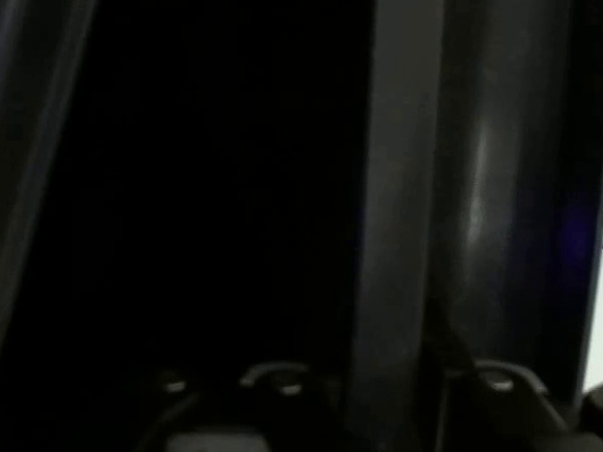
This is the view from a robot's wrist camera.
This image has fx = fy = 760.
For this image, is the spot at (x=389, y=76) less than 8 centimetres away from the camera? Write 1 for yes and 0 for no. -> 0
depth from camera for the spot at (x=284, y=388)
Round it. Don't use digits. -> Twelve centimetres.
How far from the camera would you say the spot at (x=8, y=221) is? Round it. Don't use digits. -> Seventeen centimetres.
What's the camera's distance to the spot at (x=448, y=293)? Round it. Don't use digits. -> Twenty-one centimetres.
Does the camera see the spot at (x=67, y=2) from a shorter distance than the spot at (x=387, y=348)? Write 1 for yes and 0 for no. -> 0
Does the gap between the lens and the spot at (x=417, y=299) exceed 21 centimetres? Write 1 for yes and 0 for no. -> 0
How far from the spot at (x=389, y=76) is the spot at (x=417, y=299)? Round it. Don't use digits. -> Four centimetres.
